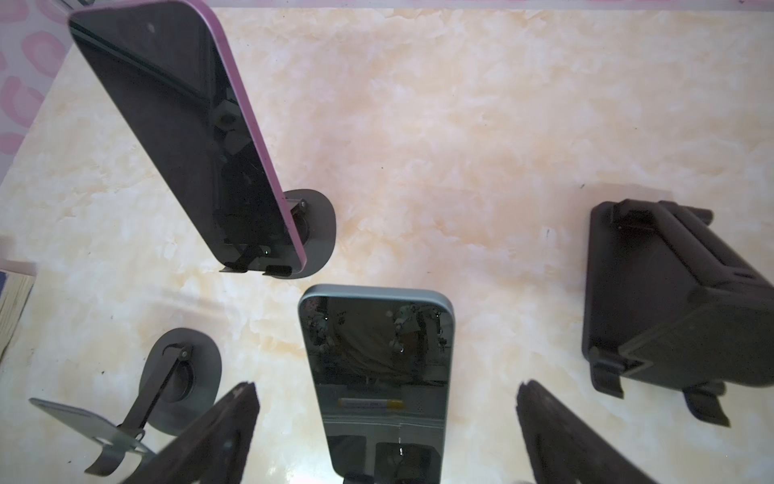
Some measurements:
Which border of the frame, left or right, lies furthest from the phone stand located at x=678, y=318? Left.
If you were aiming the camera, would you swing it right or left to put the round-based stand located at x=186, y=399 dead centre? Left.
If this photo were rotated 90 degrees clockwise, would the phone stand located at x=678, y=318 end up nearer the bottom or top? Bottom.
